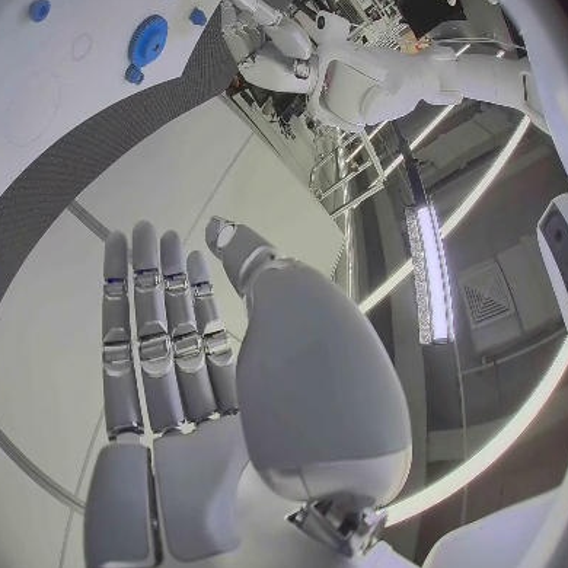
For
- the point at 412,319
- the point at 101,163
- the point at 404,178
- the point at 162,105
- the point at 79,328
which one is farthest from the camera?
the point at 404,178

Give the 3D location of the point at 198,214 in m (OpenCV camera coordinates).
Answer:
(-0.530, -0.359, 1.144)

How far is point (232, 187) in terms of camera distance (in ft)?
4.08

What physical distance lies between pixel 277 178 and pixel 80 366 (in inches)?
66.31

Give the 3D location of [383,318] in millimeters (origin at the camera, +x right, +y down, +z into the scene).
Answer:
(1259, 327, 2318)

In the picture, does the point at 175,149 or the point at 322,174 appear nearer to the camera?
the point at 175,149

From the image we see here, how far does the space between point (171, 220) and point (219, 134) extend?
613 millimetres

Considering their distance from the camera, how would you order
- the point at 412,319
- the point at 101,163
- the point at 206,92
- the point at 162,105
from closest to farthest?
the point at 101,163 < the point at 162,105 < the point at 206,92 < the point at 412,319

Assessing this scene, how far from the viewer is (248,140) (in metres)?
1.31

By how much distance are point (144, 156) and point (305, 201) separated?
119.6cm

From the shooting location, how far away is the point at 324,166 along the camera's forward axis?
10.130ft

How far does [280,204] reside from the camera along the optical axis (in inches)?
55.94

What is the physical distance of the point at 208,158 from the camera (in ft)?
3.85

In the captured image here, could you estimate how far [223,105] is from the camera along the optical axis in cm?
121.9

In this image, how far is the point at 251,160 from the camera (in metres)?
1.31

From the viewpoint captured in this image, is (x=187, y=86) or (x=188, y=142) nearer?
(x=187, y=86)

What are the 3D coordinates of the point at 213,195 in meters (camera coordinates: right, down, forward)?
(-0.447, -0.466, 1.181)

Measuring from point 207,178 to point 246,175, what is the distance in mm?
277

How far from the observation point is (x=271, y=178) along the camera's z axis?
4.558 ft

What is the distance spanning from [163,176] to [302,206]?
40.07 inches

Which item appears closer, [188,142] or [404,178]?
[188,142]

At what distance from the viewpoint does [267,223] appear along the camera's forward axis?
1364 mm

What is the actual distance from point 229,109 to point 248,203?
0.63 meters
